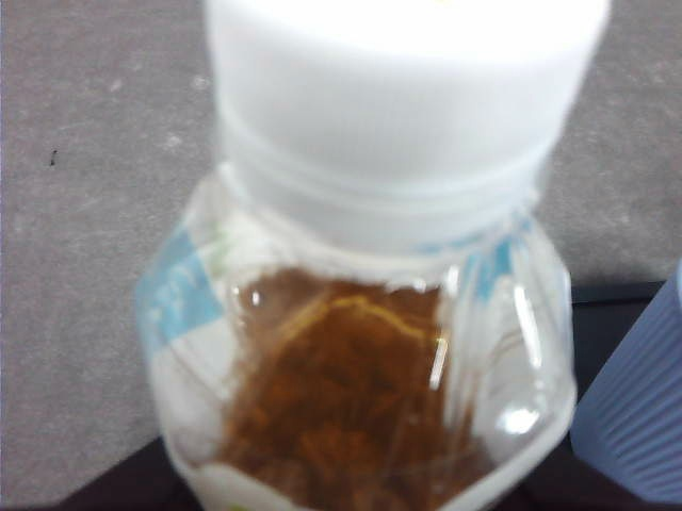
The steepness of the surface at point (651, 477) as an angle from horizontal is 85 deg.
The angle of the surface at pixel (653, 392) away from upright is 5 deg.
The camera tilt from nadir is 38 deg.
